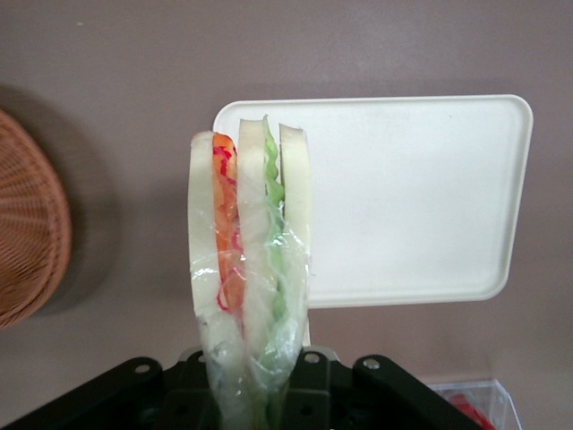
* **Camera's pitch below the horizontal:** 75 deg
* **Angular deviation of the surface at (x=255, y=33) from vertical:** 90 deg
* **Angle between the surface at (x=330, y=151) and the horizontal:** 1 deg
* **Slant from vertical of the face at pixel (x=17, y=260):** 81 deg
